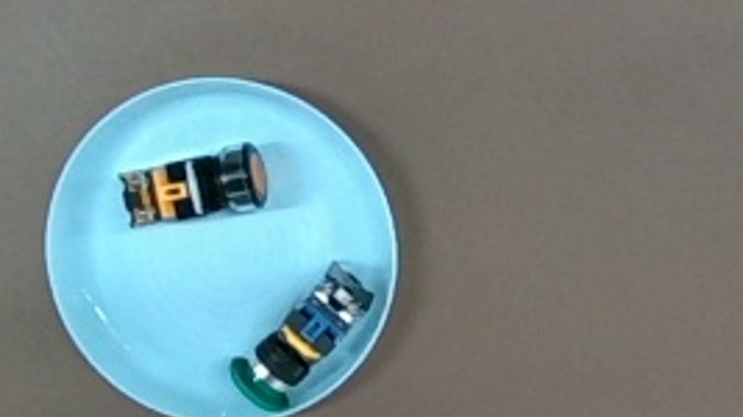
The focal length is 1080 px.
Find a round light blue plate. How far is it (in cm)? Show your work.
Location: (162, 304)
Edges: (45, 251), (396, 251)
Size in pixels = 396 − 45 = 351 px
Actual size ≈ 18.8 cm
Depth = focal length × actual size ÷ size in pixels = 1080 × 18.8 ÷ 351 = 57.8 cm
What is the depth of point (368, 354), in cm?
58.8
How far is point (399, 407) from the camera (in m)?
0.590
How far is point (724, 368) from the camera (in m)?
0.581
